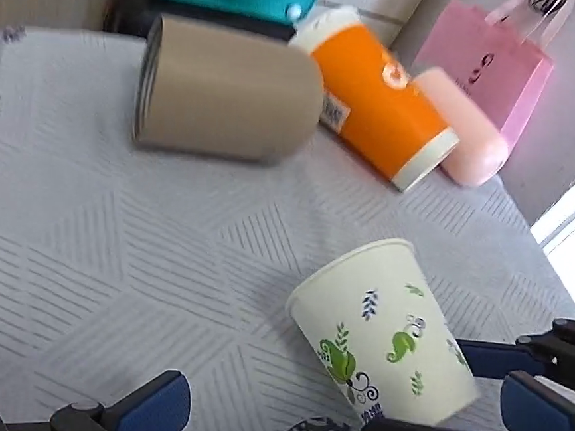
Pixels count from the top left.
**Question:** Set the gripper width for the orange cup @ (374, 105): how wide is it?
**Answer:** 6.9 centimetres

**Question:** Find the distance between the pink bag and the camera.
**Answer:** 91.5 centimetres

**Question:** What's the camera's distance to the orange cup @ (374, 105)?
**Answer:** 33.1 centimetres

